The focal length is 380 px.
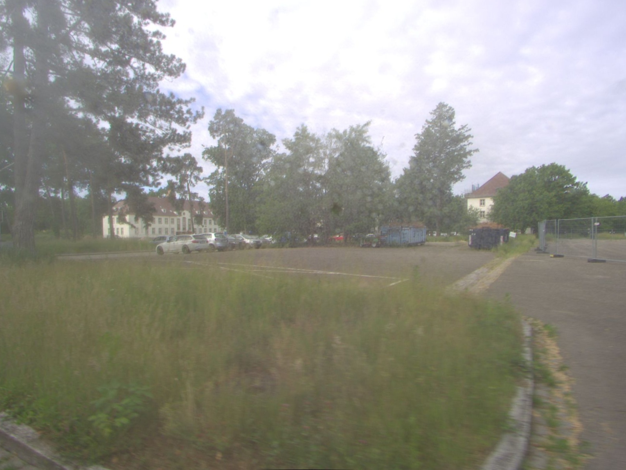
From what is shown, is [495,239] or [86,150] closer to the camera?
[86,150]

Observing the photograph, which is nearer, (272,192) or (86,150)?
(86,150)

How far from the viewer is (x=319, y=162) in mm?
32988

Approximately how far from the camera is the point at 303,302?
542cm

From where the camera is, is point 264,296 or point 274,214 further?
point 274,214

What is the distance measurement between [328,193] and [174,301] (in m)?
29.4

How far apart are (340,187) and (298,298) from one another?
28.6m

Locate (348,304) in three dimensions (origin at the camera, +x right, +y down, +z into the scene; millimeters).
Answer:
(487, 923, 5339)

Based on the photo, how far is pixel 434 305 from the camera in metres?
6.18

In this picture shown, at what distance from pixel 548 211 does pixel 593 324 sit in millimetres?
84675

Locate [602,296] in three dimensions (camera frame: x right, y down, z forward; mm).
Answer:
(6655, 1368, 8980)

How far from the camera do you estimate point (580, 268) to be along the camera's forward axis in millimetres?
15290

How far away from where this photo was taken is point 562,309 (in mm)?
7572

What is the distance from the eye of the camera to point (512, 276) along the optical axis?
13014 mm

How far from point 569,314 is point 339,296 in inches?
181

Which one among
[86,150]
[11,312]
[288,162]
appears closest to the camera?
[11,312]

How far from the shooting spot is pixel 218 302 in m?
5.04

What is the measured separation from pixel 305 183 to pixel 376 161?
6.97 metres

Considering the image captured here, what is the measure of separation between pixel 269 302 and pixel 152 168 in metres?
18.0

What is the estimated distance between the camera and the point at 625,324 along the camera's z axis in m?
6.38

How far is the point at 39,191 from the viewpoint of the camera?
16.6m

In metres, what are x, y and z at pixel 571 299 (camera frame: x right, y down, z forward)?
(5.70, 1.37, 8.58)

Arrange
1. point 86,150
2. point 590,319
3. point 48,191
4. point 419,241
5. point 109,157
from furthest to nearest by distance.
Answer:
point 48,191, point 419,241, point 86,150, point 109,157, point 590,319
